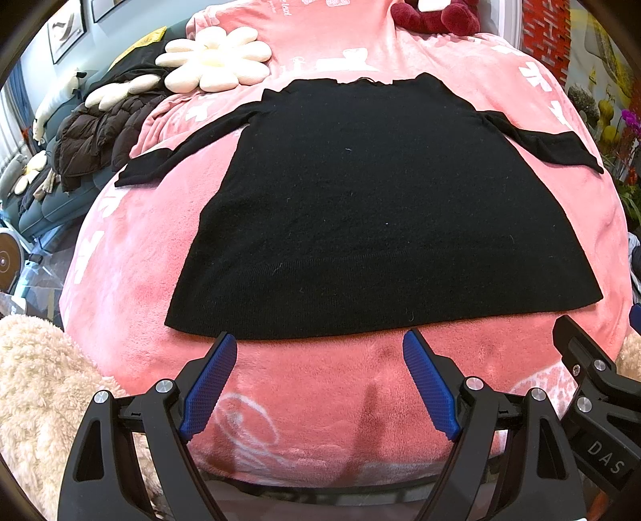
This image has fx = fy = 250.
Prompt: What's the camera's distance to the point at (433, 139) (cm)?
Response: Close to 24.2 centimetres.

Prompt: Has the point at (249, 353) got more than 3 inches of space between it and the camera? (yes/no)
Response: yes

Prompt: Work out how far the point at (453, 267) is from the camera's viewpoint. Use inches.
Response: It's about 6.4 inches away.

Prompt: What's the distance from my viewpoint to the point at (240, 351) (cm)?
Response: The depth is 15.8 centimetres.

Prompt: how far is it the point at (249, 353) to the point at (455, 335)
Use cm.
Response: About 14.1 centimetres apart.

